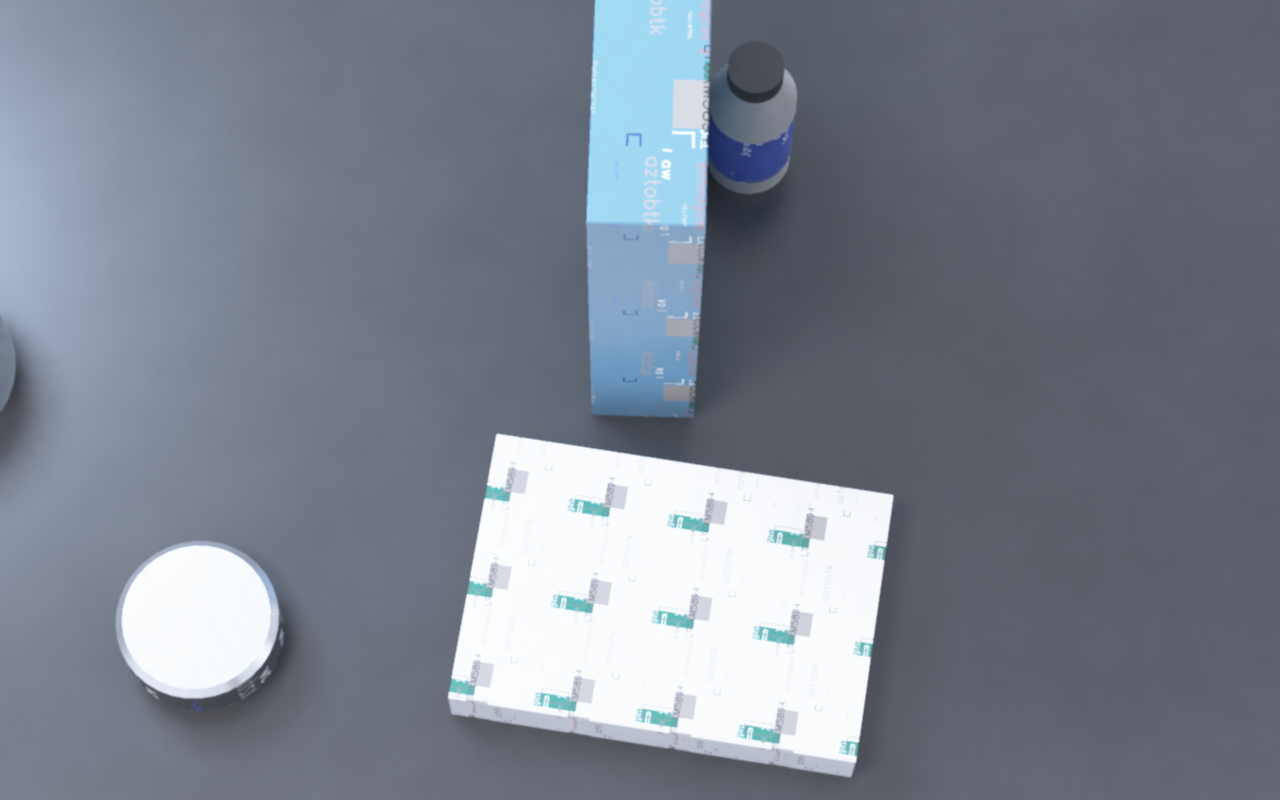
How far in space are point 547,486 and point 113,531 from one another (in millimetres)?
236

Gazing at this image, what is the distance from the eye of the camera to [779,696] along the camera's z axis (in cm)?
166.5

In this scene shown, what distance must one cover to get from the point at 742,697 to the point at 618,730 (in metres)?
0.067

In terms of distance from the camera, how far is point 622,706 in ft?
5.456

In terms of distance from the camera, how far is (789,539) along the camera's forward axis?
1.693 m

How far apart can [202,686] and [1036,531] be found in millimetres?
451

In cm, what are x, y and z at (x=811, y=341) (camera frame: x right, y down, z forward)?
(9.4, -3.2, 176.8)

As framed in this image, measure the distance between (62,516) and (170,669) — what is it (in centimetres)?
12.0

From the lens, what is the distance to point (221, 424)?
1.750 meters

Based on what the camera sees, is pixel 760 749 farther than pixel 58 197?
No

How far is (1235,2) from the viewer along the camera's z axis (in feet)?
6.028

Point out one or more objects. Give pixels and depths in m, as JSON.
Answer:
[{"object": "can", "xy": [200, 625], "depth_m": 1.677}, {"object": "bottle", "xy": [751, 119], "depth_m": 1.713}]

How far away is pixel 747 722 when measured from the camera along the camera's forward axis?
65.38 inches

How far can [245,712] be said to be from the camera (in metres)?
1.698

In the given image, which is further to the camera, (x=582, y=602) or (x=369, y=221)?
(x=369, y=221)

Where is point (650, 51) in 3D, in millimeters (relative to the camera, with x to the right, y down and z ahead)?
(5, -165, 1524)

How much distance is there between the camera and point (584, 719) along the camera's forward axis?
1.662 meters
